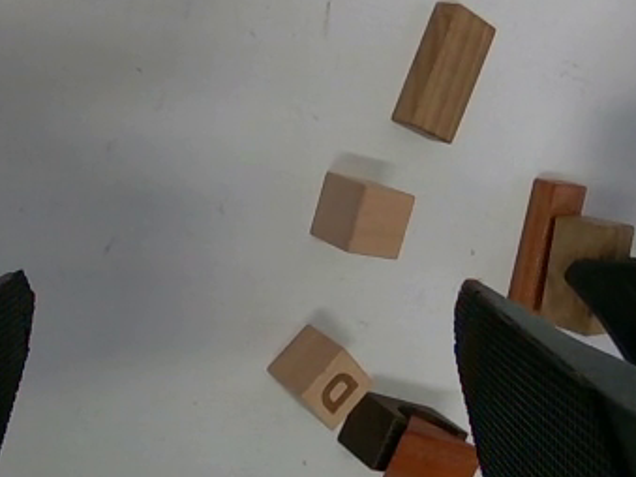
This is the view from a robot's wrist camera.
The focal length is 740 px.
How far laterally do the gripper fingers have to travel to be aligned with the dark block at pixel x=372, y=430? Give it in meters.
0.057 meters right

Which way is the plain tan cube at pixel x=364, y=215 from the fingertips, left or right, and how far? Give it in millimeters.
46 millimeters right

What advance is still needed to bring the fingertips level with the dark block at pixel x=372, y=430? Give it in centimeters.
Approx. 6.3 centimeters

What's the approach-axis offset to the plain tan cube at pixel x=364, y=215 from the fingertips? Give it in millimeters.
Approx. 115 millimeters

